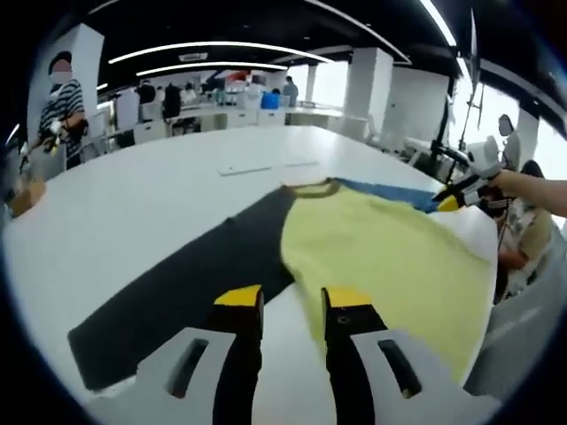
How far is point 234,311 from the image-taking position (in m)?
0.075

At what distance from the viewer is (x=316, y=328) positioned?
155 mm

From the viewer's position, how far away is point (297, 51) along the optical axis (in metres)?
3.761

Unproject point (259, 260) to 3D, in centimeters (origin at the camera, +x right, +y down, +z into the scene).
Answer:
(-3.9, 6.4, 22.2)

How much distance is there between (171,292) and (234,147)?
55.3 cm

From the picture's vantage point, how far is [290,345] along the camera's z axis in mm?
140

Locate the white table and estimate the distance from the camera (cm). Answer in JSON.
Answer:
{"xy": [133, 195], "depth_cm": 31.6}

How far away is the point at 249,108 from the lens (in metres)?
2.133

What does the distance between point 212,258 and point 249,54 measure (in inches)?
250.97

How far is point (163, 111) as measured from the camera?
1531 mm

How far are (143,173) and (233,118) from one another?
1920 millimetres

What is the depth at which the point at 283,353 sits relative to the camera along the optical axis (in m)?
0.132

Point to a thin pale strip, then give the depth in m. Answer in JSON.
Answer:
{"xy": [266, 166], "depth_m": 0.477}

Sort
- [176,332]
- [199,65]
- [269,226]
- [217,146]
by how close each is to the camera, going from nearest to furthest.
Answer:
[176,332] < [269,226] < [217,146] < [199,65]

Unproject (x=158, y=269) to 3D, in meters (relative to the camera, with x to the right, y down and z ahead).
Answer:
(-0.168, 0.077, 0.183)

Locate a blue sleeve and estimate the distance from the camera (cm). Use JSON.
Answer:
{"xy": [390, 190], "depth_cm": 42.2}

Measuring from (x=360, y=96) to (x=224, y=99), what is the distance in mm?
3702

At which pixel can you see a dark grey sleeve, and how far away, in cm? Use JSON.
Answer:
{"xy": [177, 292], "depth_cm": 16.5}

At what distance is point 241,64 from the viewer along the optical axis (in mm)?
4464

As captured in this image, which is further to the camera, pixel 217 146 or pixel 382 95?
pixel 382 95
